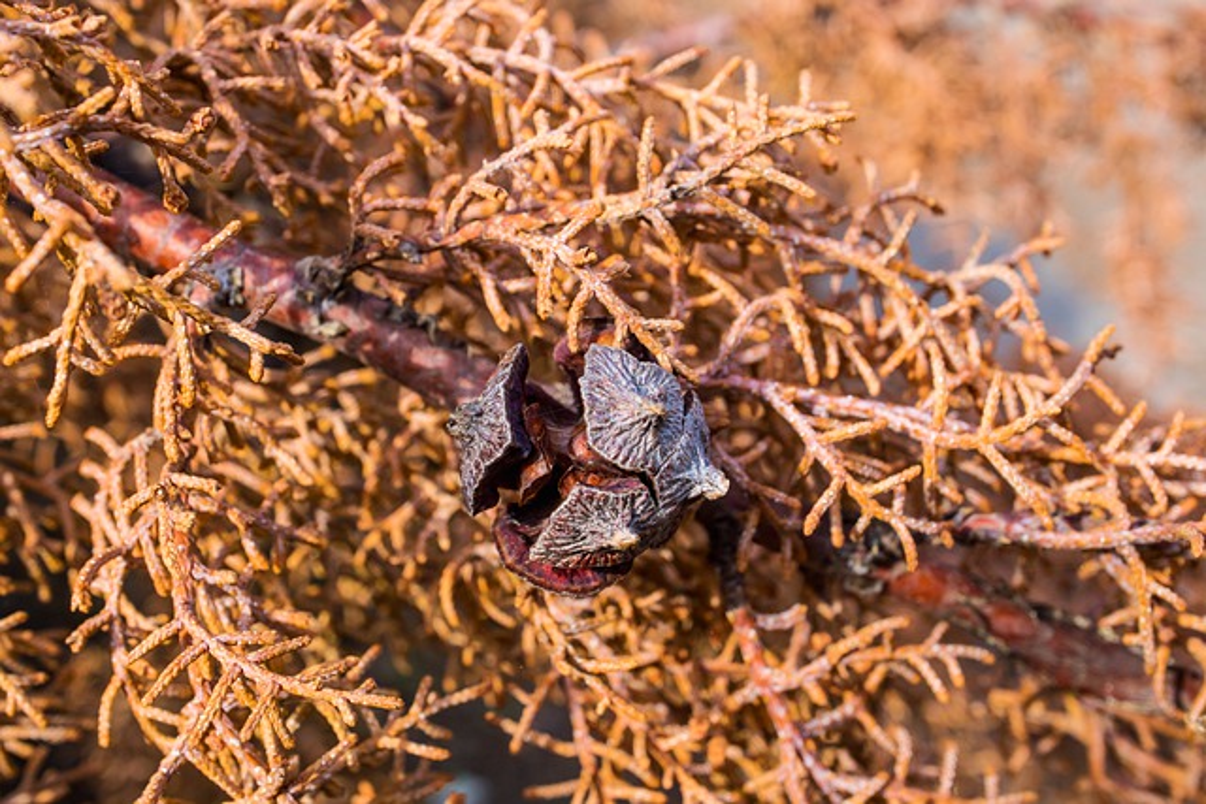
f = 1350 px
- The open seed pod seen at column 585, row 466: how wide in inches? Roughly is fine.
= 1
